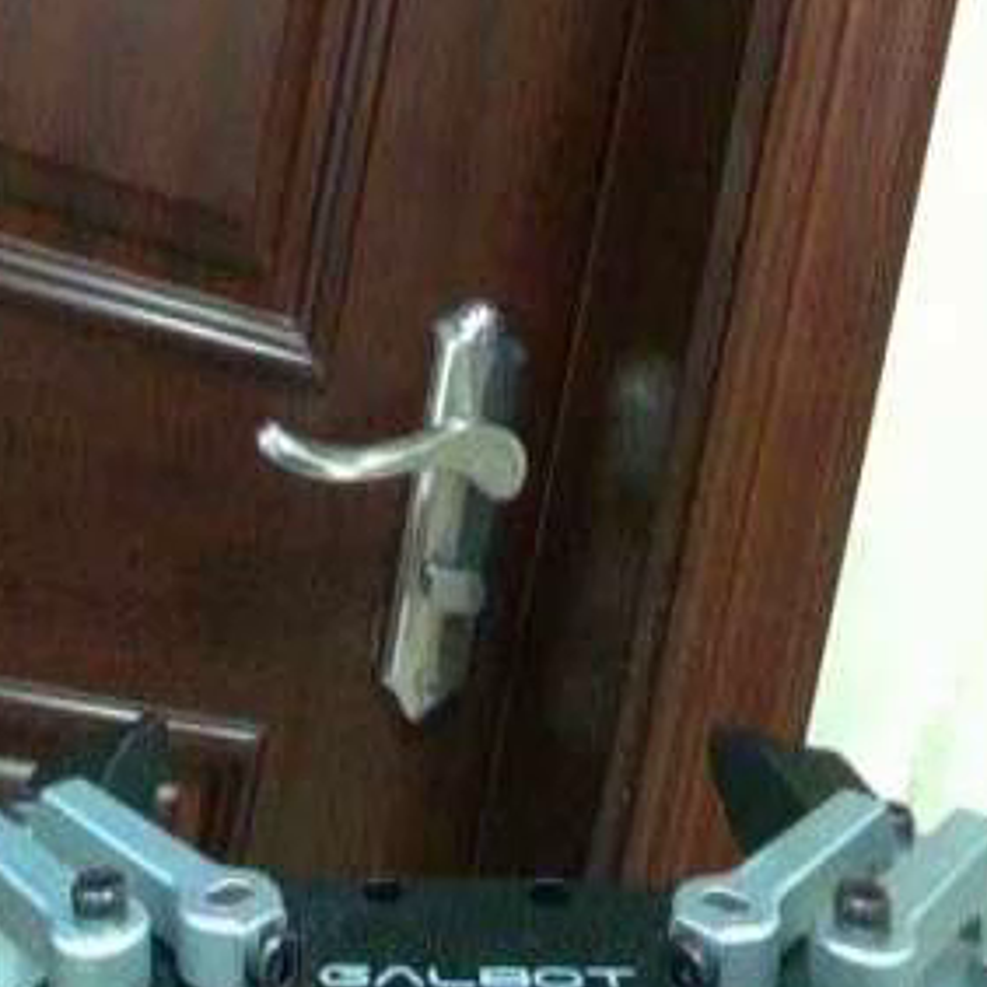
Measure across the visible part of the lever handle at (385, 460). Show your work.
Real size ≈ 11.5 cm
Edge pixels: (271, 460), (526, 460)
Size in pixels = 526 − 271 = 255 px
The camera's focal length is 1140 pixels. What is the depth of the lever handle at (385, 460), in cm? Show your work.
Distance = focal length × real size / size in pixels = 1140 × 11.5 / 255 = 51.4 cm
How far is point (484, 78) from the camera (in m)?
0.541
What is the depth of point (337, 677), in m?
0.549
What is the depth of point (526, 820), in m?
0.536
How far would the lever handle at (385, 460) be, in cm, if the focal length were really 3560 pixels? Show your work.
Distance = focal length × real size / size in pixels = 3560 × 11.5 / 255 = 160.5 cm
